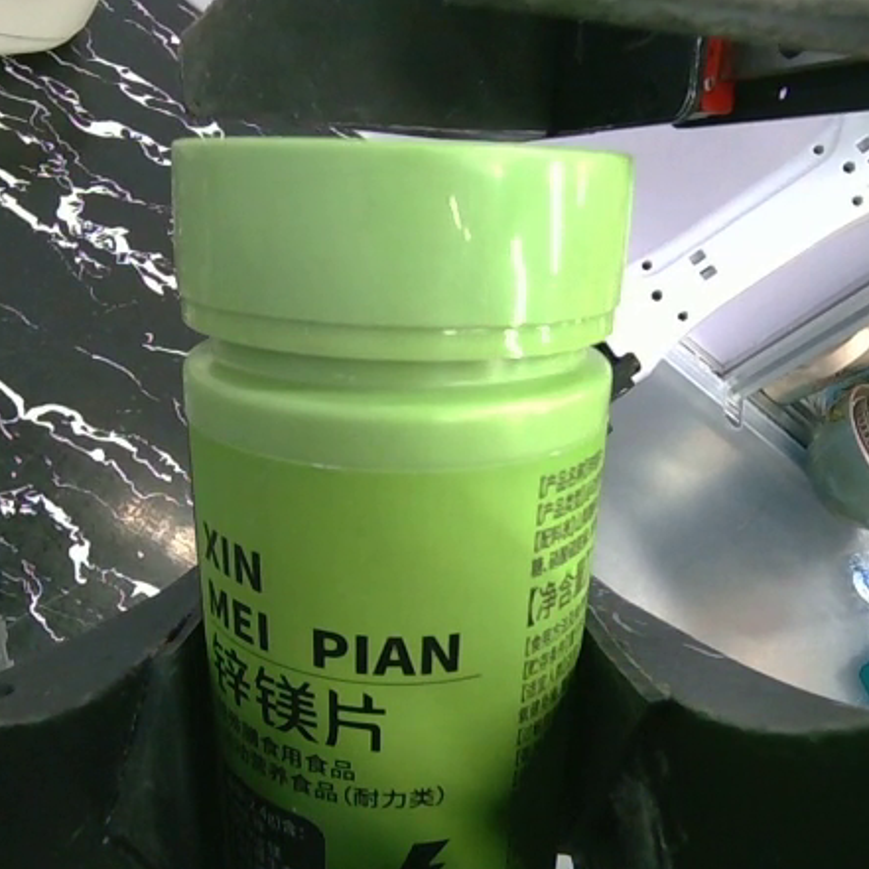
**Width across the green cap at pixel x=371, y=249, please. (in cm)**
1.8

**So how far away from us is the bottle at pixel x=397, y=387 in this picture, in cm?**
6.9

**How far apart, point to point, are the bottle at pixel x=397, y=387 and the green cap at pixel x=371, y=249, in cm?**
1.2

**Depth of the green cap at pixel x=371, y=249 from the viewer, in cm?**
6.4

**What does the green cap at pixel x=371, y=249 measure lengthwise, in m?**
0.045

